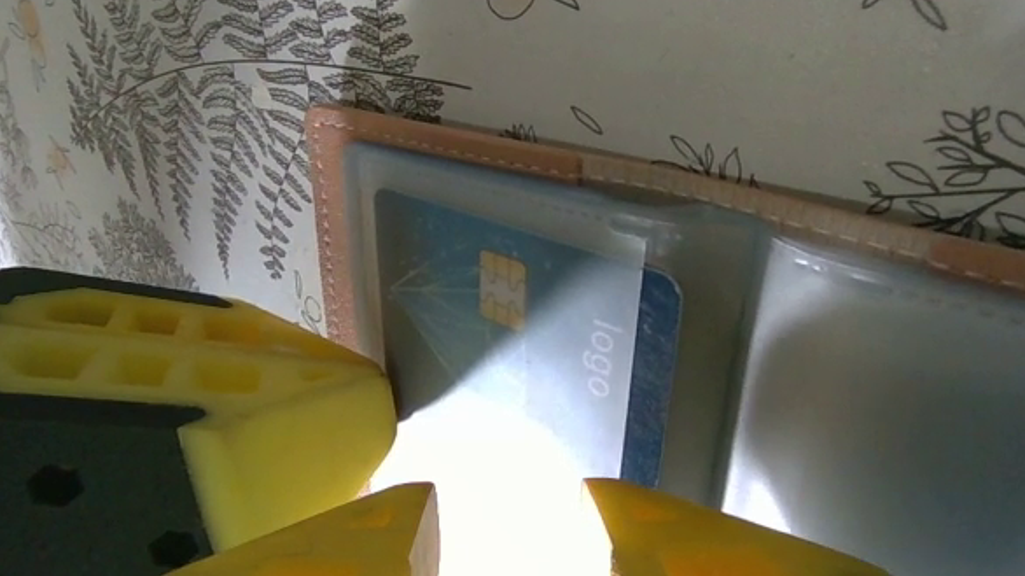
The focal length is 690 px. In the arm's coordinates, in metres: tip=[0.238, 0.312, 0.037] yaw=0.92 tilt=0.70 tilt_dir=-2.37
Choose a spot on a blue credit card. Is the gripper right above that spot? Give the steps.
Blue credit card: at (518, 319)
Spot straight below the gripper: (574, 459)
Gap right in the picture: about -0.009 m
Gap up in the picture: about 0.022 m
Picture right, in the arm's axes = (cos(yaw), sin(yaw)) = (cos(0.92), sin(0.92)) = (0.606, 0.796)
Picture up, in the arm's axes = (-sin(yaw), cos(yaw)) = (-0.796, 0.606)
Move = gap right * picture right + gap up * picture up = -0.009 * (0.606, 0.796) + 0.022 * (-0.796, 0.606) = (-0.023, 0.006) m
Goal = tip + move = (0.238, 0.312) + (-0.023, 0.006) = (0.215, 0.318) m
Distance to move = sqrt((-0.023)^2 + 0.006^2) = 0.024 m
Lined up (within 0.02 m)? 0.024 >= 0.02, so no
